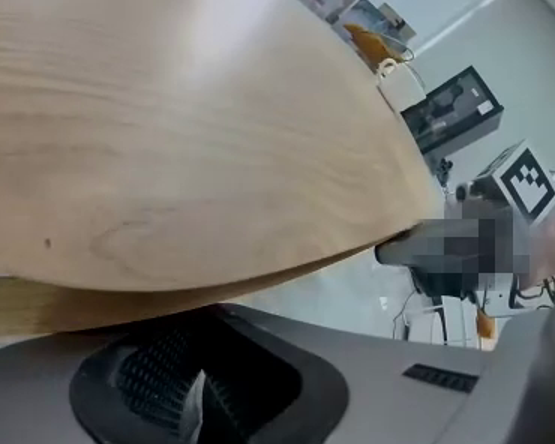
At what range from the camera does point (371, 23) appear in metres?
1.771

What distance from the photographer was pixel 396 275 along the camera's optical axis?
1587 mm

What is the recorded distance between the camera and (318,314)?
0.859m

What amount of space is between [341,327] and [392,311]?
2.032 feet

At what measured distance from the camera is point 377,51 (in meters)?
1.520

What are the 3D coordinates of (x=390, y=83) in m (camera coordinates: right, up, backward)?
(0.301, 0.323, -0.503)

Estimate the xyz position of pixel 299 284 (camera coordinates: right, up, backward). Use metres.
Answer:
(0.080, -0.217, -0.817)

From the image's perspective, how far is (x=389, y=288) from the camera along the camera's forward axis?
1428 millimetres

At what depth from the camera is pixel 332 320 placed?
0.915 meters

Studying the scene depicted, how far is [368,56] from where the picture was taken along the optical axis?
5.297 ft

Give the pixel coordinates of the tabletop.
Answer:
(113, 92)

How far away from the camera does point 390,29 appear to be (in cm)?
171.3
